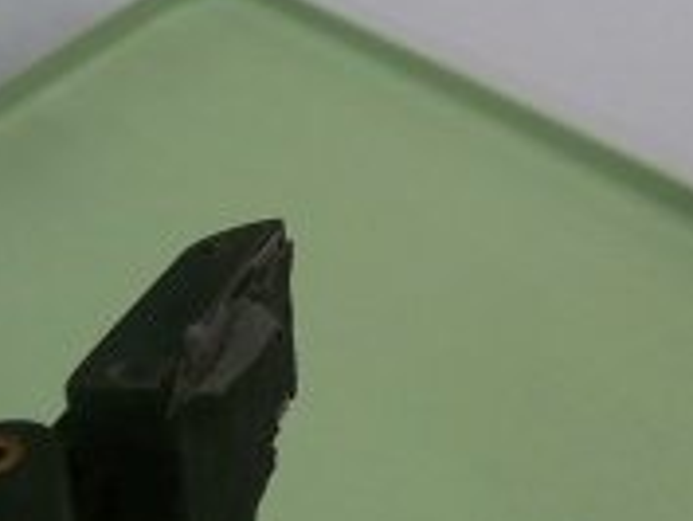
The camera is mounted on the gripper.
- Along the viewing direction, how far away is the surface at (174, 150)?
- 35.0cm.
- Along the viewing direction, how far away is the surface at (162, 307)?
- 8.4cm.
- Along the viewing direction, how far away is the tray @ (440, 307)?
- 26.4cm.
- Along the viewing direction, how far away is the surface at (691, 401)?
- 21.9cm.
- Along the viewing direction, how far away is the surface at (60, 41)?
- 43.4cm.
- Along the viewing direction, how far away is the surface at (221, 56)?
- 38.4cm.
